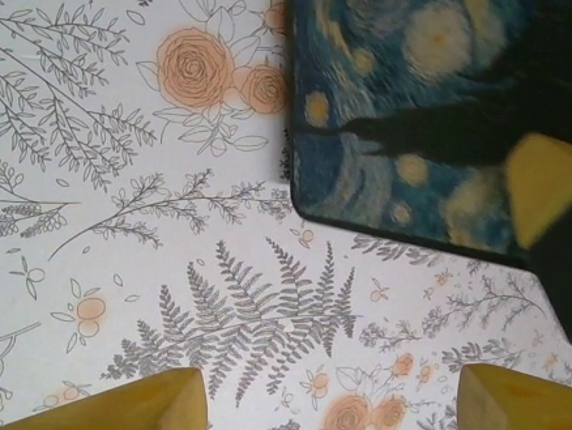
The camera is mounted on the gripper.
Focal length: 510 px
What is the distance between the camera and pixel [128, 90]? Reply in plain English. 24.6 cm.
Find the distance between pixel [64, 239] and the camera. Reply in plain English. The depth is 24.5 cm.
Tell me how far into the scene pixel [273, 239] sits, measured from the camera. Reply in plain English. The depth is 30.0 cm.
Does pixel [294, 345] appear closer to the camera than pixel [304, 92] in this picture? no
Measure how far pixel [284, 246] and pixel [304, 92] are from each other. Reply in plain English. My estimate is 9.4 cm.
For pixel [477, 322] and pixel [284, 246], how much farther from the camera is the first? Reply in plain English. Around 10.2 cm, I think.
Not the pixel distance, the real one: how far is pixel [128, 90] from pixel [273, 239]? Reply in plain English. My estimate is 11.3 cm.
